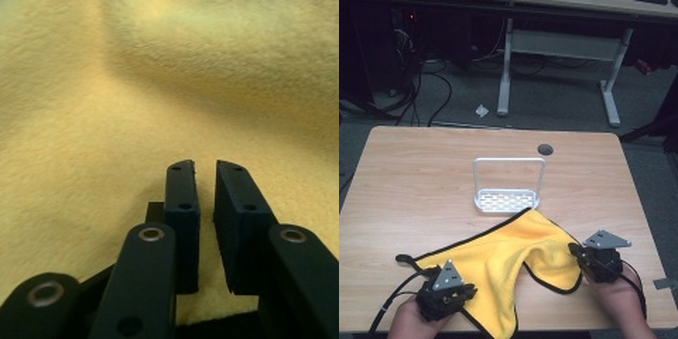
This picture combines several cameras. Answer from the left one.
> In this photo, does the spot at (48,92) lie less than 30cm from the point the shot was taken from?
yes
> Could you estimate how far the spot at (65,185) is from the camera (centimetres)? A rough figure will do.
11
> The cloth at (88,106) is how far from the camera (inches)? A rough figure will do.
5
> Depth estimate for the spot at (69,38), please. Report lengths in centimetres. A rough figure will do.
14
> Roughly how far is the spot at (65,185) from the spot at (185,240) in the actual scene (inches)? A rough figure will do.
2
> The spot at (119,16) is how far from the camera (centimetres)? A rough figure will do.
14
